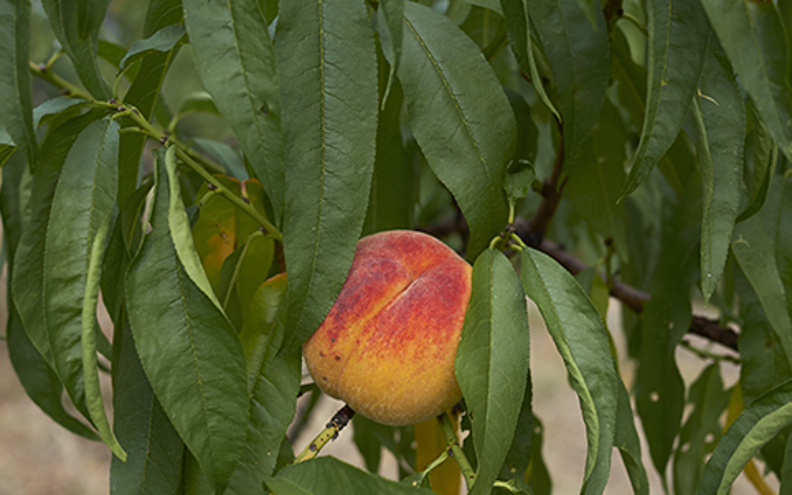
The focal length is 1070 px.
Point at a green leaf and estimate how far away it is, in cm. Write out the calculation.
Position in the image: (76, 253)
Edge pixels: (73, 401), (96, 121)
Apparent size = sqrt((96 - 73)**2 + (401 - 121)**2) = 281 px
True size ~ 10.1 cm
Distance from the camera = focal length * true size / apparent size = 1070 * 10.1 / 281 = 38.5 cm
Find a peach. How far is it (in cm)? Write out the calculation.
Position in the image: (395, 329)
Edge pixels: (370, 418), (421, 233)
Apparent size = sqrt((421 - 370)**2 + (418 - 233)**2) = 192 px
True size ~ 7.3 cm
Distance from the camera = focal length * true size / apparent size = 1070 * 7.3 / 192 = 40.7 cm
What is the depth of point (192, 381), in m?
0.377
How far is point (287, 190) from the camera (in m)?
0.381
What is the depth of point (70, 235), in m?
0.383
